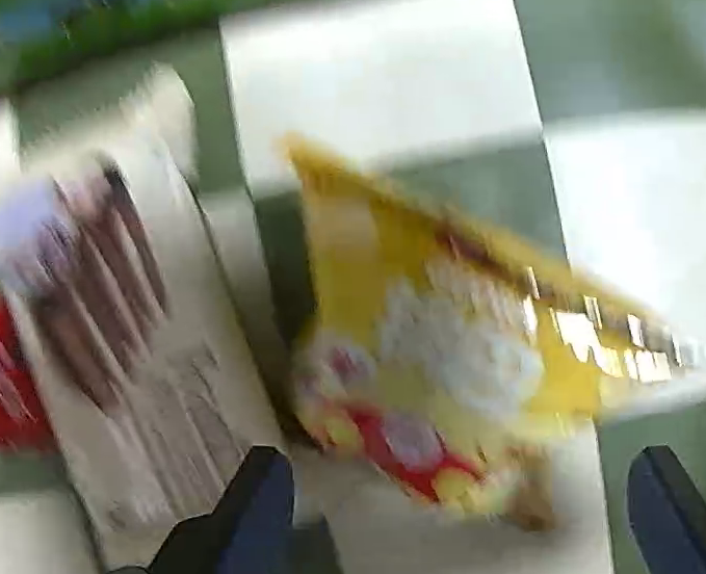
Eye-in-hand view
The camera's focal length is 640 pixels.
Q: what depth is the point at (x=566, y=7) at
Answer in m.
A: 0.149 metres
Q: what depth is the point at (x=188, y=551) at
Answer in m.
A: 0.086 metres
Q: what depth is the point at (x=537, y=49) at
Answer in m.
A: 0.150 metres
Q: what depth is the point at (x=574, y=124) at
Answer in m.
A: 0.149 metres
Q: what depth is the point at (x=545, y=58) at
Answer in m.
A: 0.150 metres
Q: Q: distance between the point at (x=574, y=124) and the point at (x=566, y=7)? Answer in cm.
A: 3.2 centimetres
